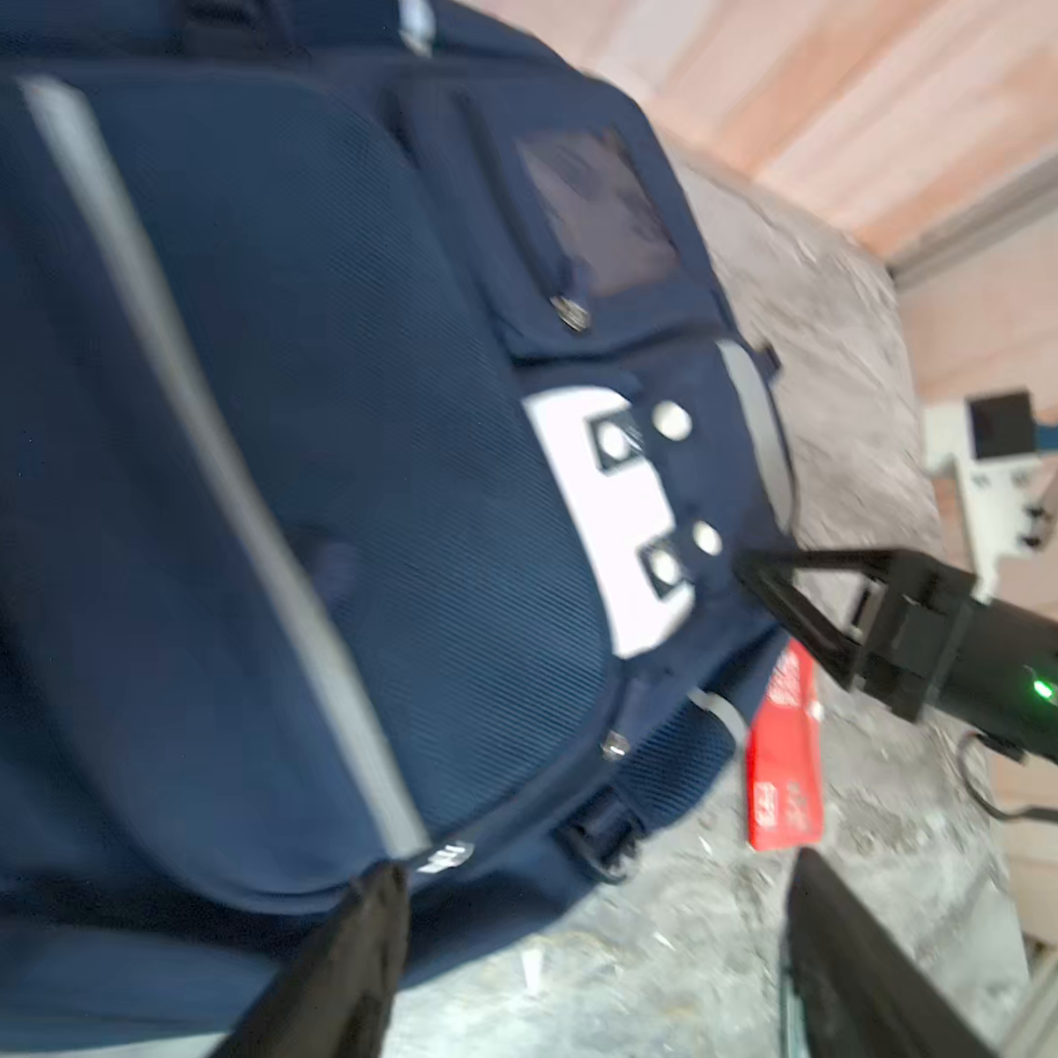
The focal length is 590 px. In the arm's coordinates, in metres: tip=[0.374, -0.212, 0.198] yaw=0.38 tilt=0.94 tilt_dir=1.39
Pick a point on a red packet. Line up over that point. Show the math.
Red packet: at (782, 758)
Going straight down, the gripper lands at: (380, 815)
Offset right in the image ~ 0.294 m
Offset up in the image ~ 0.004 m
Image right, in the arm's axes = (cos(yaw), sin(yaw)) = (cos(0.38), sin(0.38)) = (0.929, 0.371)
Image up, in the arm's axes = (-sin(yaw), cos(yaw)) = (-0.371, 0.929)
Move = offset right * image right + offset up * image up = 0.294 * (0.929, 0.371) + 0.004 * (-0.371, 0.929) = (0.272, 0.113) m
Goal = tip + move = (0.374, -0.212) + (0.272, 0.113) = (0.646, -0.099) m
Length of the move = sqrt(0.272**2 + 0.113**2) = 0.295 m
Already lined up (within 0.02 m)? 0.295 >= 0.02, so no
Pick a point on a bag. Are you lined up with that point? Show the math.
Bag: at (277, 468)
Going straight down, the gripper lands at: (380, 815)
Offset right in the image ~ -0.039 m
Offset up in the image ~ 0.094 m
Image right, in the arm's axes = (cos(yaw), sin(yaw)) = (cos(0.38), sin(0.38)) = (0.929, 0.371)
Image up, in the arm's axes = (-sin(yaw), cos(yaw)) = (-0.371, 0.929)
Move = offset right * image right + offset up * image up = -0.039 * (0.929, 0.371) + 0.094 * (-0.371, 0.929) = (-0.071, 0.073) m
Goal = tip + move = (0.374, -0.212) + (-0.071, 0.073) = (0.303, -0.139) m
Length of the move = sqrt((-0.071)**2 + 0.073**2) = 0.102 m
Lined up (within 0.02 m)? 0.102 >= 0.02, so no
